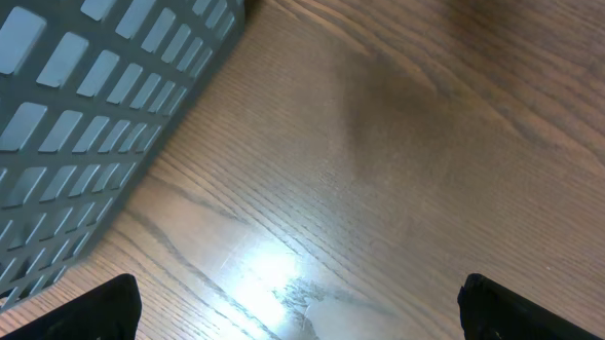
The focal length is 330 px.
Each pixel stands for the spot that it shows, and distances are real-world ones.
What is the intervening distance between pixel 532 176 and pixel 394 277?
0.461 feet

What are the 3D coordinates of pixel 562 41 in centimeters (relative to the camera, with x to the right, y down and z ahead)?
(21.1, -10.4, 27.5)

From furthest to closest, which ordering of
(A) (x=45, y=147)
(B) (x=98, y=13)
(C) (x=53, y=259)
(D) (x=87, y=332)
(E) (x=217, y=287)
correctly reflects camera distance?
(E) (x=217, y=287) > (C) (x=53, y=259) > (A) (x=45, y=147) > (B) (x=98, y=13) > (D) (x=87, y=332)

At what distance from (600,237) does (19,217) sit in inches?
16.06

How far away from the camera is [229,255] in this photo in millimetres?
308

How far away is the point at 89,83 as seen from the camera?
169 millimetres

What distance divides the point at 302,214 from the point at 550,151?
0.211 metres

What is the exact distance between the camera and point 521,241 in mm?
275

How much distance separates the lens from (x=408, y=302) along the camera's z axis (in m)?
0.285

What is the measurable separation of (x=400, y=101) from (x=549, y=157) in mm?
128

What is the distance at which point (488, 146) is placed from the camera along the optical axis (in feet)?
0.919

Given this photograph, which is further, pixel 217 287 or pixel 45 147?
pixel 217 287

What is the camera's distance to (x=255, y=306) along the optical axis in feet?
0.995

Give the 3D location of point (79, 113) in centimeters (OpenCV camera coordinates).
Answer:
(-12.0, -3.0, 17.6)

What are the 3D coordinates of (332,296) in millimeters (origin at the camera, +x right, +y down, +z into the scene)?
(26, 112, 294)

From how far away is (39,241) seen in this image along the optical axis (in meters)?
0.221

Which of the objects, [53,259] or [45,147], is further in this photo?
[53,259]

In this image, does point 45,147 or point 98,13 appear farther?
point 45,147

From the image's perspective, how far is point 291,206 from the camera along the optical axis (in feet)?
0.988

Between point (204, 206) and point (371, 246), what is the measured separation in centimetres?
15.7

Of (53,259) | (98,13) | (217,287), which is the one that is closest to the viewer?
(98,13)

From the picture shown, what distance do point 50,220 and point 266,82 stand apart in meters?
0.198

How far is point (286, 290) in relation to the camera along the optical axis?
30.0 cm
